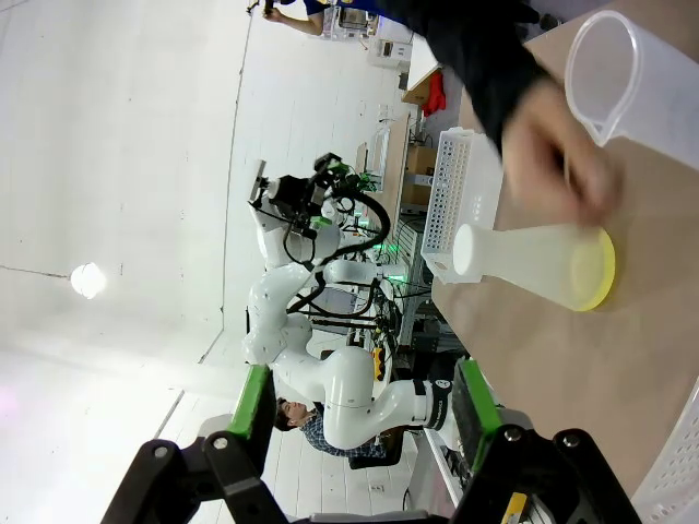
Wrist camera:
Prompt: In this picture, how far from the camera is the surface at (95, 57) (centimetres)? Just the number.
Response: 330

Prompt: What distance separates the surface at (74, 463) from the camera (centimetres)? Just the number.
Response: 212

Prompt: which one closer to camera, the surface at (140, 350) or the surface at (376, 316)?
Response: surface at (376, 316)

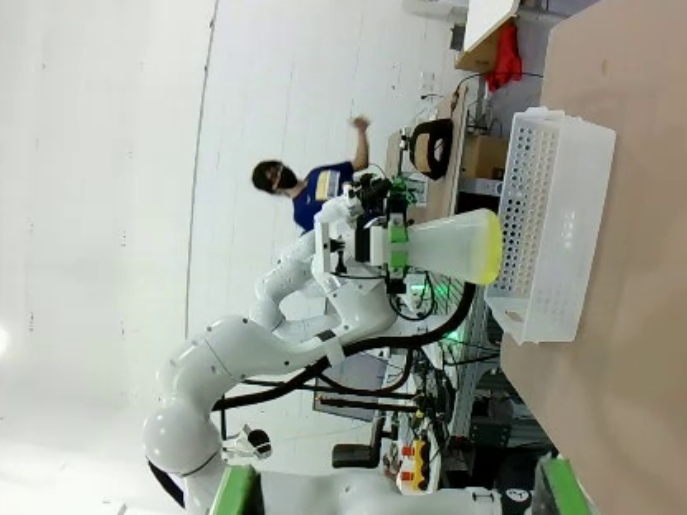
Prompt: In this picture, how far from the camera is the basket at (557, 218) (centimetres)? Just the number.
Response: 66

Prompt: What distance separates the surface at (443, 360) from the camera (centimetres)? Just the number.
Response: 195

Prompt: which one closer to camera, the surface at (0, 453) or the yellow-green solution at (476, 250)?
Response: yellow-green solution at (476, 250)

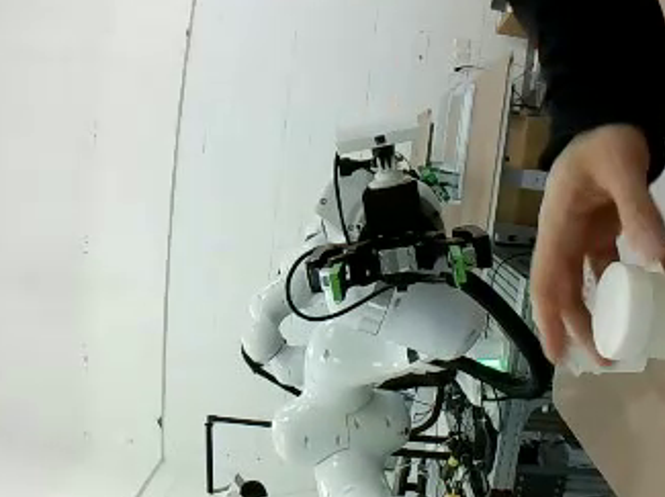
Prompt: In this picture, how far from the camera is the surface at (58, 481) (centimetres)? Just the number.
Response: 408

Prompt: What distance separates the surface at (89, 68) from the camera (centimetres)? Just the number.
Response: 402

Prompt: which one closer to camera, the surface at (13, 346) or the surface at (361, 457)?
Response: surface at (361, 457)

